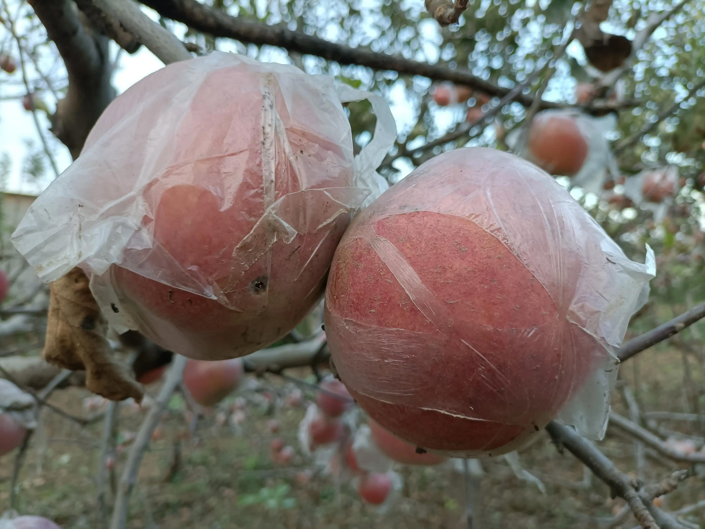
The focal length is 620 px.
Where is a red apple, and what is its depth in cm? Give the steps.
Position in the image: (472, 303)
Edges: (384, 427), (556, 184)
Size in pixels = sqrt((556 - 384)**2 + (427 - 184)**2) = 298 px
Actual size ~ 8.0 cm
Depth = focal length * actual size / size in pixels = 620 * 8.0 / 298 = 16.6 cm
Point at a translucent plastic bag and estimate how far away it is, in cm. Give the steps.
Position in the image: (210, 202)
Edges: (46, 281), (388, 109)
Size in pixels = sqrt((388 - 46)**2 + (281 - 109)**2) = 383 px
Actual size ~ 10.5 cm
Depth = focal length * actual size / size in pixels = 620 * 10.5 / 383 = 17.0 cm
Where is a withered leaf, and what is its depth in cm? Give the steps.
Position in the image: (85, 340)
Edges: (54, 282), (118, 399)
Size in pixels = sqrt((118 - 54)**2 + (399 - 282)**2) = 133 px
Actual size ~ 4.3 cm
Depth = focal length * actual size / size in pixels = 620 * 4.3 / 133 = 20.0 cm
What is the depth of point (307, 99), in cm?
18.7
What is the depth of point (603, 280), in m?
0.171
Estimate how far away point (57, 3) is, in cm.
21.0
